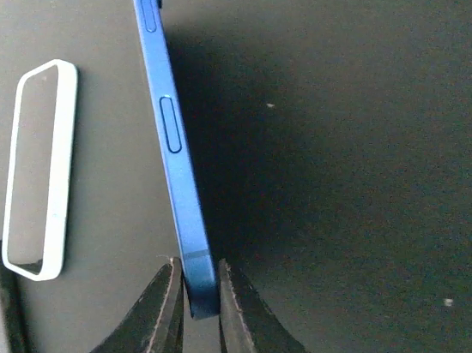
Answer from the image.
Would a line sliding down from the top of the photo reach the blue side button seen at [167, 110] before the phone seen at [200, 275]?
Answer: Yes.
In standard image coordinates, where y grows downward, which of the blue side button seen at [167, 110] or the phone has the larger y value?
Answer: The phone.
